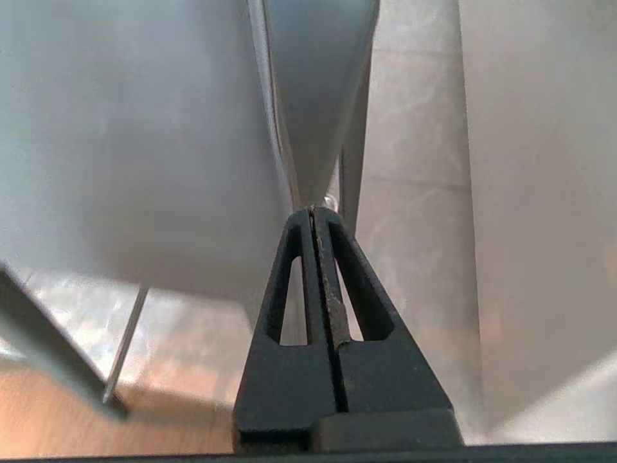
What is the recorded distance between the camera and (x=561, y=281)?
44.7 centimetres

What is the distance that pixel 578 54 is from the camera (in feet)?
1.552

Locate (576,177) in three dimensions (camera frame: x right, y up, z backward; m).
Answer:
(0.274, 0.055, -0.441)

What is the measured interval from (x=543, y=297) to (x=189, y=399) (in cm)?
61.8

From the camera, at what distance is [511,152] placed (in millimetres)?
663

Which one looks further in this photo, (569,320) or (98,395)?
(98,395)

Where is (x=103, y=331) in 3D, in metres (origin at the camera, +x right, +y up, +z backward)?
(-0.441, -0.215, -0.856)

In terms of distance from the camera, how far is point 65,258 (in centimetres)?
27.3

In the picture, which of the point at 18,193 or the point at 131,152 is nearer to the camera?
the point at 131,152

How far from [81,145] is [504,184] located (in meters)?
0.647

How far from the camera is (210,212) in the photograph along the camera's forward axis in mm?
209

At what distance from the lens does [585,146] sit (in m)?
0.434

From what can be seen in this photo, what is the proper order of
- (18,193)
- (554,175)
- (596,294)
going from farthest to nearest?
1. (554,175)
2. (596,294)
3. (18,193)

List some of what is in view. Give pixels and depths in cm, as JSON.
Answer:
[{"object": "grey stool", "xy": [59, 128], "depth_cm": 17.6}]

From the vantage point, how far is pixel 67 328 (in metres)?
0.860

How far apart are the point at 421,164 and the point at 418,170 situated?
2.5 centimetres

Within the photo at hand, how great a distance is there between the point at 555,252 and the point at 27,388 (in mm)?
935

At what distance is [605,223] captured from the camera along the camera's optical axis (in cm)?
38.0
